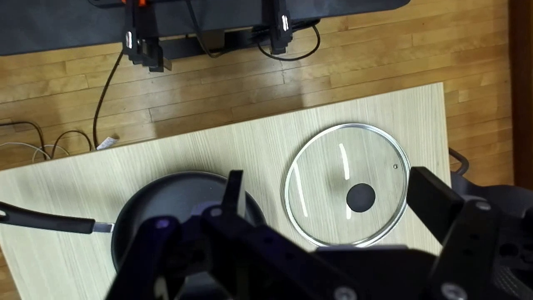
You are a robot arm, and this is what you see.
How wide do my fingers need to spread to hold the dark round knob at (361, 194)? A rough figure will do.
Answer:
approximately 6 cm
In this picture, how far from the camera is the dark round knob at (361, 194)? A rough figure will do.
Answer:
approximately 58 cm
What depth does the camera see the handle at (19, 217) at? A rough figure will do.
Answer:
approximately 46 cm
